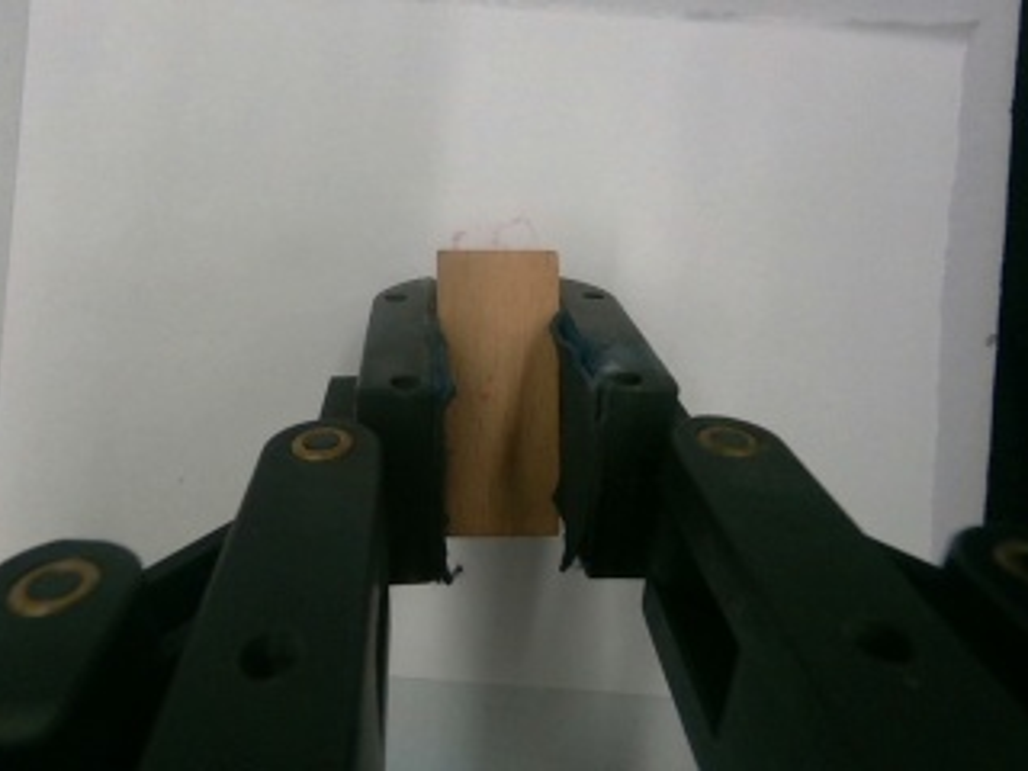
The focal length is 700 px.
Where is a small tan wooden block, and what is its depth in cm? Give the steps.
Location: (496, 284)
Opposite edges: (497, 252), (497, 534)
Span in pixels = 534 − 252 = 282 px
Actual span ≈ 3.9 cm
Depth = focal length × actual span ÷ span in pixels = 700 × 3.9 ÷ 282 = 9.7 cm
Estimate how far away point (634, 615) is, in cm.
10.9
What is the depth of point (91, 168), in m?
0.109
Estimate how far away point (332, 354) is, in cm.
10.9
